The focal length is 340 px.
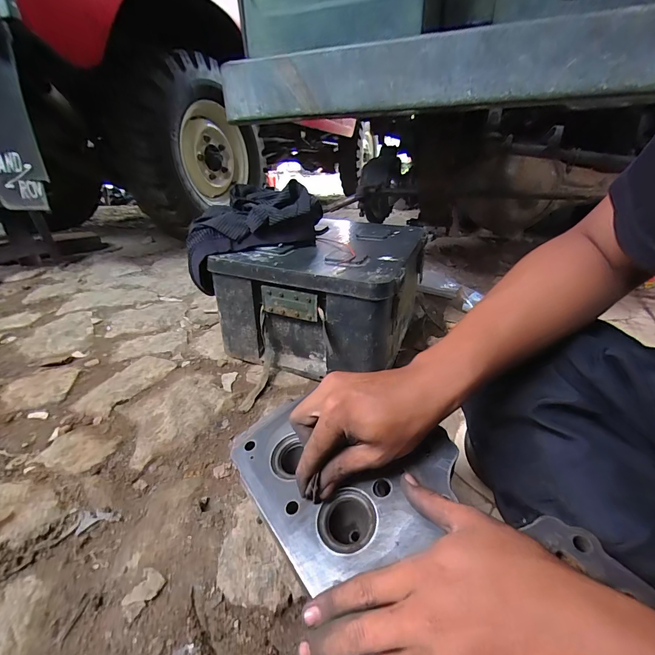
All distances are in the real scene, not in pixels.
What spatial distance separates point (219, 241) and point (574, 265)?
561 millimetres

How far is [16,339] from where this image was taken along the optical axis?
820mm

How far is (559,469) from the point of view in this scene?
0.309 m

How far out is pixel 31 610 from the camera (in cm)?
32.6

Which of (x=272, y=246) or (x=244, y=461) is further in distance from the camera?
(x=272, y=246)

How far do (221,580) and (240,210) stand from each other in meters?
0.596

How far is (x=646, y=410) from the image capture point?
304mm

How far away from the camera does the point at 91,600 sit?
0.338 metres

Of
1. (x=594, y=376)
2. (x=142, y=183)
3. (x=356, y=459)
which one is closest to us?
(x=356, y=459)

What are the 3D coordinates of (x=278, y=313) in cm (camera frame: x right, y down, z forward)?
(-9.3, -2.6, 64.0)

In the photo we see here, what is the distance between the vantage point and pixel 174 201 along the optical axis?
135.3 centimetres

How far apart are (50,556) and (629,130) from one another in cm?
183.4

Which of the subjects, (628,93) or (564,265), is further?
(628,93)

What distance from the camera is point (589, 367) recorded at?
32.5 centimetres

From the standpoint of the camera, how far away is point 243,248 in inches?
25.83

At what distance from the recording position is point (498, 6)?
0.682 m

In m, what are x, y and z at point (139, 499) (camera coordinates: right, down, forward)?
(-0.243, 0.223, 0.441)

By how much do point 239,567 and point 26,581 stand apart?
0.724 feet

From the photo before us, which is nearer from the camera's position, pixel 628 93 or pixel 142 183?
pixel 628 93

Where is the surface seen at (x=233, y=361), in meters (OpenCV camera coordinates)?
(-0.205, 0.074, 0.739)

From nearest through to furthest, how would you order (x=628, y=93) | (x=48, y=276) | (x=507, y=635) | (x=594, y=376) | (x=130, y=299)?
1. (x=507, y=635)
2. (x=594, y=376)
3. (x=628, y=93)
4. (x=130, y=299)
5. (x=48, y=276)

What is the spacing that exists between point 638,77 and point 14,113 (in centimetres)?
132.4

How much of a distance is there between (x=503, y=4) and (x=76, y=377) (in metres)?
1.133
